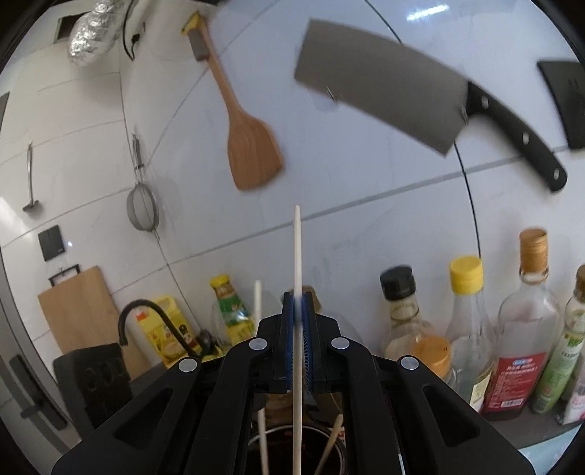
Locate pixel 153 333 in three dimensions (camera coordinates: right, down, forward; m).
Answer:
(-0.418, 0.287, 0.545)

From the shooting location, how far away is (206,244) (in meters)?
0.457

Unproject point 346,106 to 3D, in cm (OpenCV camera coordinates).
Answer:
(5.5, -13.5, 20.1)

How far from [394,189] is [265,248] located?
21.0 cm

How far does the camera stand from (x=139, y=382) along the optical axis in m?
0.483

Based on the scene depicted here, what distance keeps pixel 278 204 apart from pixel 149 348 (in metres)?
0.646

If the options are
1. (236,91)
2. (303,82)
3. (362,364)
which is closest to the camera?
(362,364)

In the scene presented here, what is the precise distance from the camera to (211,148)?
34.3 centimetres

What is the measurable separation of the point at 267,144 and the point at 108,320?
2.185 ft

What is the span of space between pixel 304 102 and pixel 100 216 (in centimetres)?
70.8

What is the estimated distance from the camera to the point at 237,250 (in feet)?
1.294

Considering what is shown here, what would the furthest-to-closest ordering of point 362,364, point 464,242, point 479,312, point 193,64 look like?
point 193,64
point 464,242
point 479,312
point 362,364

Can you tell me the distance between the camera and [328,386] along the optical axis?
6.4cm

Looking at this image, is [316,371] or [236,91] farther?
[236,91]

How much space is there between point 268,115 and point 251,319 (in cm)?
33.2

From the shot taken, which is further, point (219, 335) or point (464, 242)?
point (219, 335)

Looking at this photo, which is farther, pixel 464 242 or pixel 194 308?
pixel 194 308

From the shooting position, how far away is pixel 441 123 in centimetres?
14.9

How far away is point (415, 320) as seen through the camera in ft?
0.594

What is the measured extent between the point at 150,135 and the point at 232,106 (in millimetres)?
371

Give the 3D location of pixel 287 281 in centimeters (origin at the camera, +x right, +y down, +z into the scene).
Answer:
(-0.8, 6.7, 34.3)

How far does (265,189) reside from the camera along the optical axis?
30.5cm

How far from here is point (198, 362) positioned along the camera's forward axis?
0.064m
